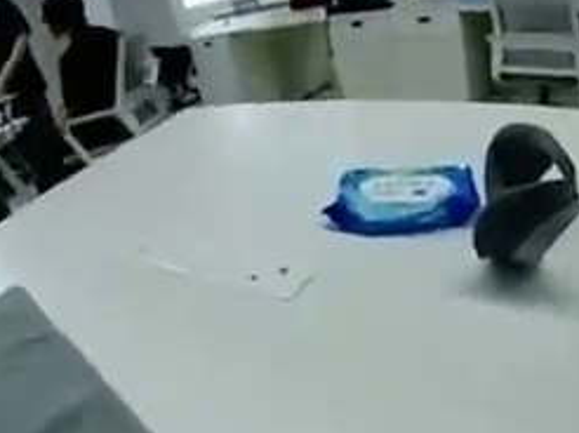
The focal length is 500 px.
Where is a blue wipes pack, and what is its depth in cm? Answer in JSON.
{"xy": [427, 198], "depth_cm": 54.7}
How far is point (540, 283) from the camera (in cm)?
42.2
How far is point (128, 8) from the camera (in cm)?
401.7
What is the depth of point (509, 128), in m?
0.484
